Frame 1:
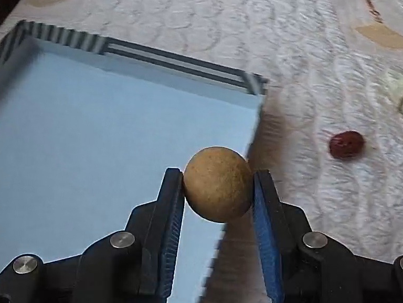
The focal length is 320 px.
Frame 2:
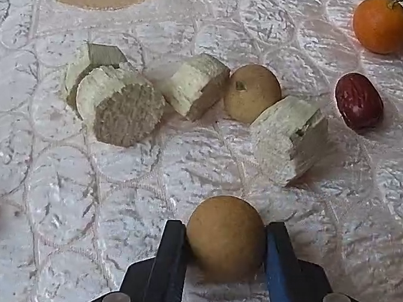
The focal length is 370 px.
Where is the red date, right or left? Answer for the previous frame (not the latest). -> right
